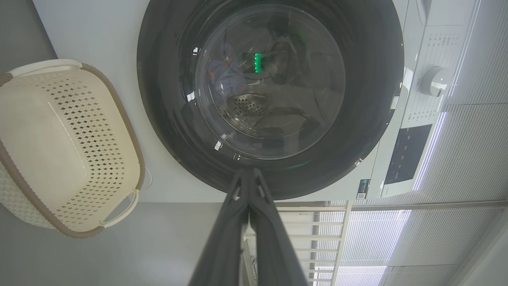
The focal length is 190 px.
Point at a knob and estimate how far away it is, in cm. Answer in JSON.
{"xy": [436, 80], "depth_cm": 33.2}
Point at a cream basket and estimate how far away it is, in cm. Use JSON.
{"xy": [73, 167], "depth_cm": 42.9}
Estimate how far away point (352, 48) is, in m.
0.311
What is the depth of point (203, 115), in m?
0.398
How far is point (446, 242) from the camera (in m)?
0.725
